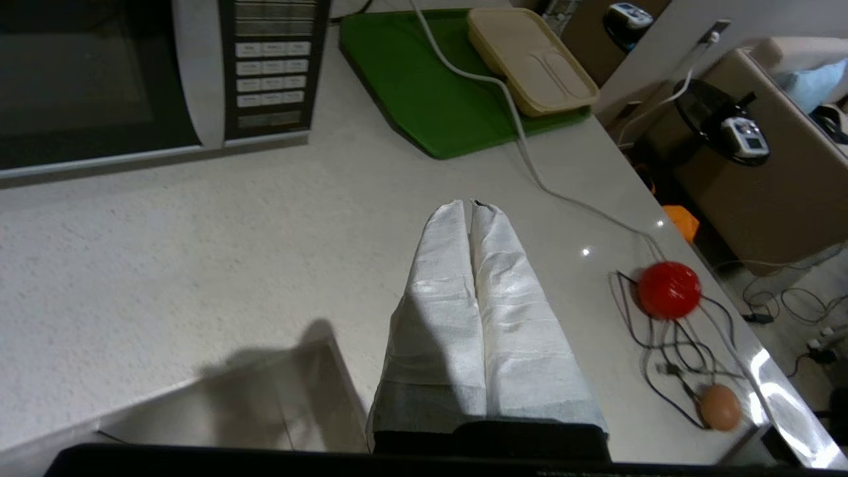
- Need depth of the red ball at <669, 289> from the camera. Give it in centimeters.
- around 54.3 cm
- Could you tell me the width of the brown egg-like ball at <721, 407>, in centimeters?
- around 5.1 cm
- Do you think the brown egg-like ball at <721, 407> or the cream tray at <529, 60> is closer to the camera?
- the brown egg-like ball
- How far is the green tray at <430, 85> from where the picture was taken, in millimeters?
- around 654 mm
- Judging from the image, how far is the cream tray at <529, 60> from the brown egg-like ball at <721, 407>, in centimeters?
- around 57.3 cm
